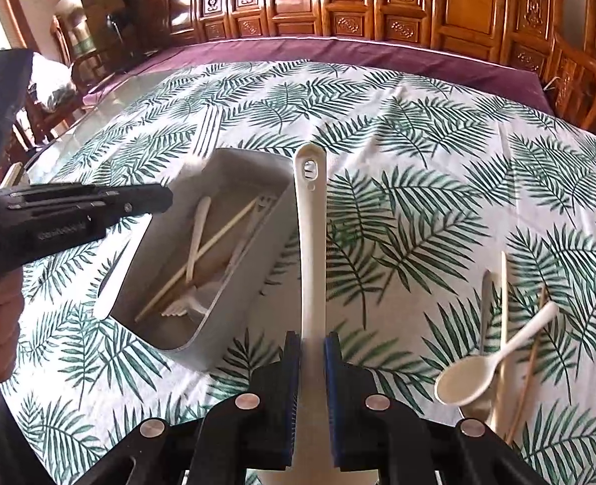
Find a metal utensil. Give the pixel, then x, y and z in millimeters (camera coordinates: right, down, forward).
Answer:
[485,309], at (161, 56, 225)

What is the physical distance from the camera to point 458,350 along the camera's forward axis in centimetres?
21.0

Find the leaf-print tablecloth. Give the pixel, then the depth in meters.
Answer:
[413,153], 0.355 meters

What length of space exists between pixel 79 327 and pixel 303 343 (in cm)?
29.9

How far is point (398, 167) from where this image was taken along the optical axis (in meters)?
0.34

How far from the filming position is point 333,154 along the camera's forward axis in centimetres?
37.2

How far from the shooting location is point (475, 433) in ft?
0.19

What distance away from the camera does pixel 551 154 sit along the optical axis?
0.34 meters

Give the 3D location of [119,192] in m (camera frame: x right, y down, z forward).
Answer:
(-0.110, -0.033, 0.165)

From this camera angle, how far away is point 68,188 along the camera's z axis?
169 mm

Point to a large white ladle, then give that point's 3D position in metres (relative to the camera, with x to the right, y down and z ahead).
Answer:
(309, 250), at (0.005, 0.004, 0.138)

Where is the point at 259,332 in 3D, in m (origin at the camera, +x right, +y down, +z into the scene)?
(-0.033, 0.075, 0.246)

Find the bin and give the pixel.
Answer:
(244,274)

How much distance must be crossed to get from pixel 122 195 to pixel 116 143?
46.4cm

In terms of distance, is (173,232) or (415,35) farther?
(415,35)

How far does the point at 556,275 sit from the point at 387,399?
281 mm

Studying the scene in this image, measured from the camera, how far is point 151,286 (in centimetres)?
28.8

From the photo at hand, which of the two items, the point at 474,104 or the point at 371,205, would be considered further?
the point at 474,104

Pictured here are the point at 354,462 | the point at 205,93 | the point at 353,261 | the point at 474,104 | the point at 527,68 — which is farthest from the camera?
the point at 527,68

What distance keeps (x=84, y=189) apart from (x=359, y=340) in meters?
0.23

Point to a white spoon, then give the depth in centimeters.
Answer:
[493,359], 19.4 centimeters

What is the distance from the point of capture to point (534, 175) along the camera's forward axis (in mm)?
313
